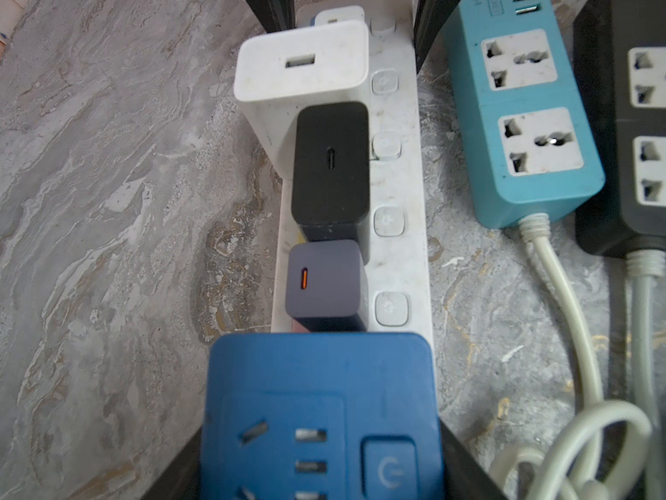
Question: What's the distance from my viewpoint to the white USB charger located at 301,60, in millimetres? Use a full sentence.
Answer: The white USB charger located at 301,60 has a depth from the camera of 128 millimetres.

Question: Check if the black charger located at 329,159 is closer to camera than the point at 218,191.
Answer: yes

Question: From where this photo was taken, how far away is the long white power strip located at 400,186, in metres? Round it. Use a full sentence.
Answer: The depth of the long white power strip located at 400,186 is 0.15 metres.

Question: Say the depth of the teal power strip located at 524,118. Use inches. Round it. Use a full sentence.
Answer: Measured from the camera, the teal power strip located at 524,118 is 6 inches away.

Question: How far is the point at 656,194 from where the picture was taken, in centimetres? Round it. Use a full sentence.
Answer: The point at 656,194 is at a depth of 14 centimetres.

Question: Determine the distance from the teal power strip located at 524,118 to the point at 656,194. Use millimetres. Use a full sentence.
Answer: Between the teal power strip located at 524,118 and the point at 656,194, the distance is 66 millimetres.

